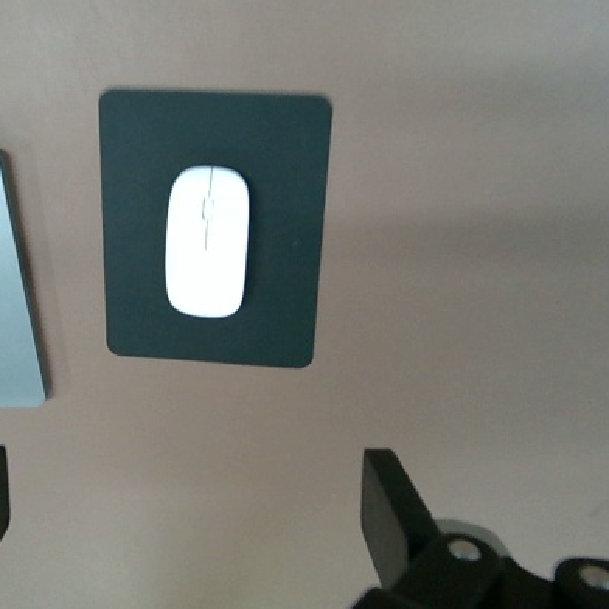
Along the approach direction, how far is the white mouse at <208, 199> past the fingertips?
10 in or so.
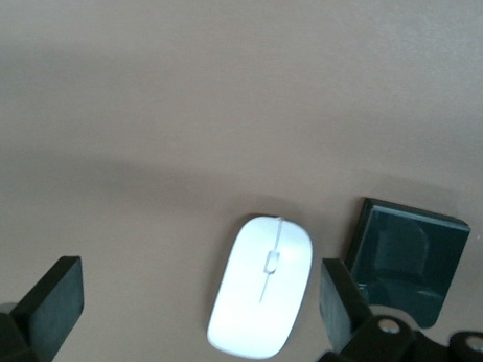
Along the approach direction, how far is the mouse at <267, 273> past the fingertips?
4 in or so.
